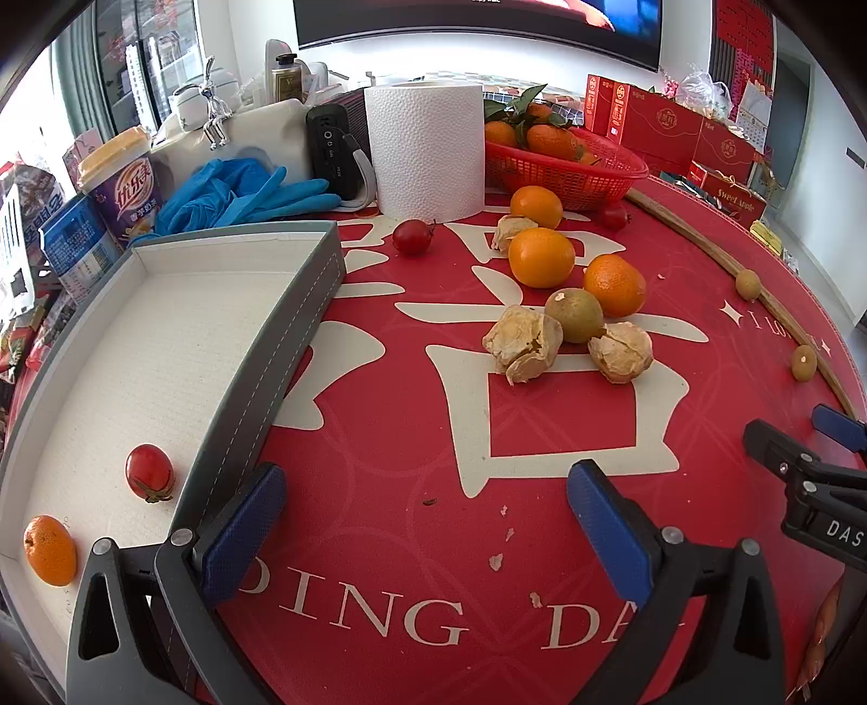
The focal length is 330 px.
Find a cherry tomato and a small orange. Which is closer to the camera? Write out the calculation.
Cherry tomato: at (411, 238), depth ≈ 18.4 cm
Small orange: at (612, 280), depth ≈ 13.9 cm
Depths: 13.9 < 18.4
Closer to the camera: small orange
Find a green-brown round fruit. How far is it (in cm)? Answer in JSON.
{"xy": [576, 309], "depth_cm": 13.3}
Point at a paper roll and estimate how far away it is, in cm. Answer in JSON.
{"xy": [426, 128], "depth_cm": 16.3}
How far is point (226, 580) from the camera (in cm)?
6.0
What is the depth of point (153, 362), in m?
0.151
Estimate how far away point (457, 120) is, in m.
0.163
